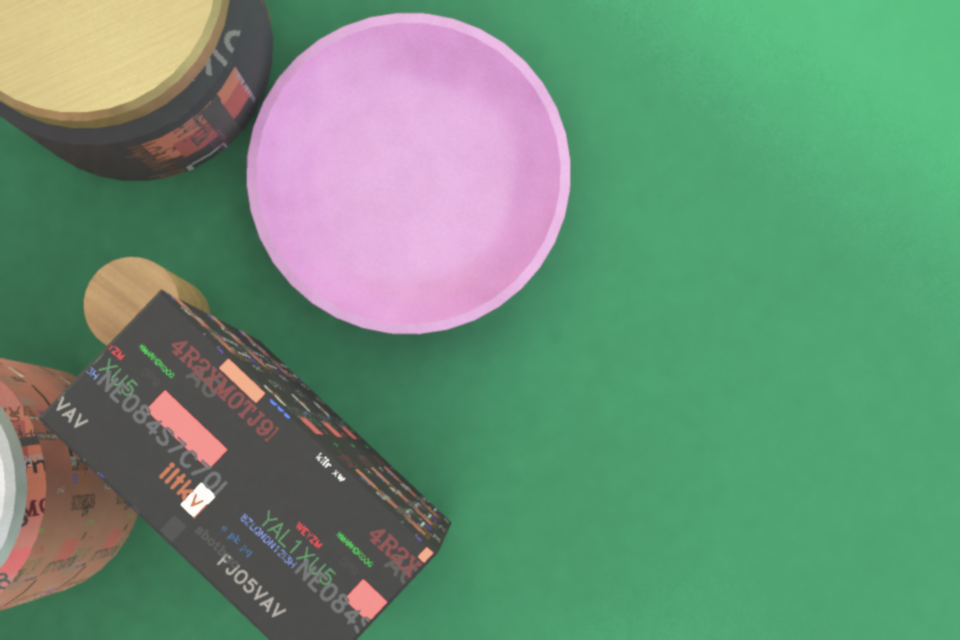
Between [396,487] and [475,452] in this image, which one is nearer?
[396,487]

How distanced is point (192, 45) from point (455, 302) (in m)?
0.12

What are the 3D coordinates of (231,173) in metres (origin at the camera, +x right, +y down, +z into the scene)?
(-0.079, -0.047, 0.587)

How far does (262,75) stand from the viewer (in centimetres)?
57.0

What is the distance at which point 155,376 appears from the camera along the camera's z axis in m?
0.40

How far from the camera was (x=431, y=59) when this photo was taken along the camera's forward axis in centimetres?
58.1

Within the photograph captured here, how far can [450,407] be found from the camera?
582mm

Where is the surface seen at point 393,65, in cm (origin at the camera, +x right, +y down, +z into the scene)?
(-2.7, -8.0, 58.2)

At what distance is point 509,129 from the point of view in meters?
0.58

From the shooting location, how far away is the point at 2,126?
0.59 meters

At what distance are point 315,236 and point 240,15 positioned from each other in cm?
8.8

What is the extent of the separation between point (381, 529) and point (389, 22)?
0.22 m

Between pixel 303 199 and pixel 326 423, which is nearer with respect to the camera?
pixel 326 423

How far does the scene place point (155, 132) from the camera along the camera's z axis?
51.5cm

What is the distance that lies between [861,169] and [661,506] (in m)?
0.12

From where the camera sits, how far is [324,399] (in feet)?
1.91
